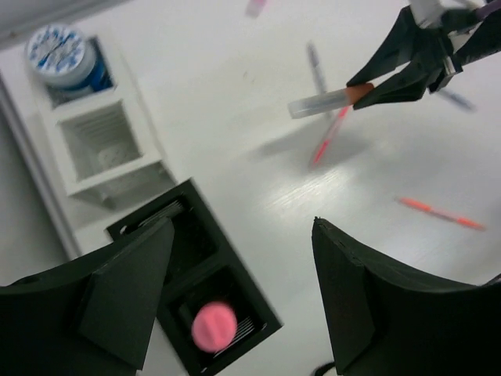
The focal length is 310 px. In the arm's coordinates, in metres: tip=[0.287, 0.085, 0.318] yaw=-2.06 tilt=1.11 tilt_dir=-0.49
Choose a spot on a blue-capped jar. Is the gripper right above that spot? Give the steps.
Blue-capped jar: at (65, 60)
Spot straight below the gripper: (246, 251)
Gap right in the picture ≈ -0.190 m
Gap up in the picture ≈ 0.191 m
Picture right, in the arm's axes = (cos(yaw), sin(yaw)) = (cos(-2.06), sin(-2.06)) = (-0.470, -0.883)
Picture up, in the arm's axes = (-sin(yaw), cos(yaw)) = (0.883, -0.470)
Move = gap right * picture right + gap up * picture up = -0.190 * (-0.470, -0.883) + 0.191 * (0.883, -0.470) = (0.258, 0.078) m
Target = tip + move = (0.287, 0.085) + (0.258, 0.078) = (0.545, 0.163) m
Distance to move = sqrt(0.258^2 + 0.078^2) = 0.270 m
Lined up (within 0.02 m)? 0.270 >= 0.02, so no
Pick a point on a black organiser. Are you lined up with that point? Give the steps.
Black organiser: at (206, 270)
Spot straight below the gripper: (246, 251)
Gap right in the picture ≈ -0.040 m
Gap up in the picture ≈ -0.025 m
Picture right, in the arm's axes = (cos(yaw), sin(yaw)) = (cos(-2.06), sin(-2.06)) = (-0.470, -0.883)
Picture up, in the arm's axes = (-sin(yaw), cos(yaw)) = (0.883, -0.470)
Move = gap right * picture right + gap up * picture up = -0.040 * (-0.470, -0.883) + (-0.025) * (0.883, -0.470) = (-0.003, 0.047) m
Target = tip + move = (0.287, 0.085) + (-0.003, 0.047) = (0.284, 0.132) m
Distance to move = sqrt((-0.003)^2 + 0.047^2) = 0.047 m
Lined up (within 0.02 m)? 0.047 >= 0.02, so no
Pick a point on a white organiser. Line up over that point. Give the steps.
White organiser: at (108, 156)
Spot straight below the gripper: (246, 251)
Gap right in the picture ≈ -0.201 m
Gap up in the picture ≈ 0.135 m
Picture right, in the arm's axes = (cos(yaw), sin(yaw)) = (cos(-2.06), sin(-2.06)) = (-0.470, -0.883)
Picture up, in the arm's axes = (-sin(yaw), cos(yaw)) = (0.883, -0.470)
Move = gap right * picture right + gap up * picture up = -0.201 * (-0.470, -0.883) + 0.135 * (0.883, -0.470) = (0.214, 0.114) m
Target = tip + move = (0.287, 0.085) + (0.214, 0.114) = (0.501, 0.199) m
Distance to move = sqrt(0.214^2 + 0.114^2) = 0.242 m
Lined up already (within 0.02 m)? 0.242 >= 0.02, so no
